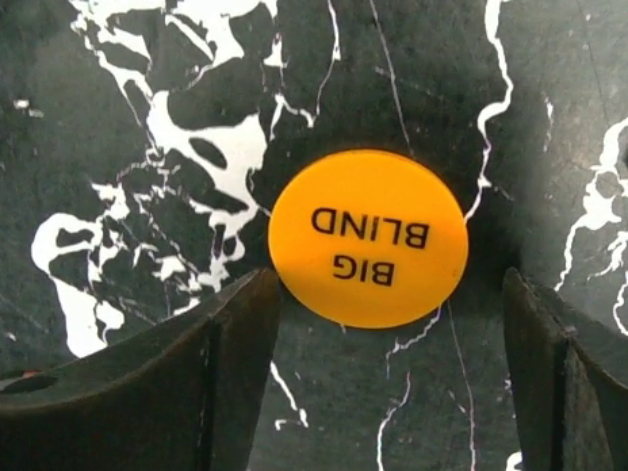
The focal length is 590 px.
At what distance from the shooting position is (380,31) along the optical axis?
122mm

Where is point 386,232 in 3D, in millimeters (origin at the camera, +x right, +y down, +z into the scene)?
(18, -1, 140)

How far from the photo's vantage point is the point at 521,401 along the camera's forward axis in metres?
0.112

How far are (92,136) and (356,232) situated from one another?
6.5 cm

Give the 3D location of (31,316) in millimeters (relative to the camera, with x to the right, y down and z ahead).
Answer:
(-76, 22, 178)

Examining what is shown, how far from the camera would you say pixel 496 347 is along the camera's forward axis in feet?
0.514

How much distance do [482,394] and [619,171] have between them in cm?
7.6

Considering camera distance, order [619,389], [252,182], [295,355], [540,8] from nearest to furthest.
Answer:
[619,389] → [540,8] → [252,182] → [295,355]

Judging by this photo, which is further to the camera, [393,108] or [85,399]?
[393,108]

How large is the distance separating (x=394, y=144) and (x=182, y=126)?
0.161ft

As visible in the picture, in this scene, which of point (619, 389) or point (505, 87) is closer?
point (619, 389)

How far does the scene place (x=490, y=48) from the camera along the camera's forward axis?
119 mm

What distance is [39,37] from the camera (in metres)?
0.137

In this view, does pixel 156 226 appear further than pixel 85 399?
Yes

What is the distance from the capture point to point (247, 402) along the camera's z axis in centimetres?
12.4

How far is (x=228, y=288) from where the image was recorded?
0.437 feet

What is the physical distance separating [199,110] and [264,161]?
18mm

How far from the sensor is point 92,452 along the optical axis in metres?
0.067

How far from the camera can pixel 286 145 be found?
0.139m

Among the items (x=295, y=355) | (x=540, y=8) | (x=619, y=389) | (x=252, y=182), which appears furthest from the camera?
(x=295, y=355)

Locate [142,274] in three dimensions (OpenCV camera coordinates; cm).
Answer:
(-4.4, 1.0, 16.4)

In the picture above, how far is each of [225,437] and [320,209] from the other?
0.181 ft

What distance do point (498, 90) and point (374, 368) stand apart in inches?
3.37
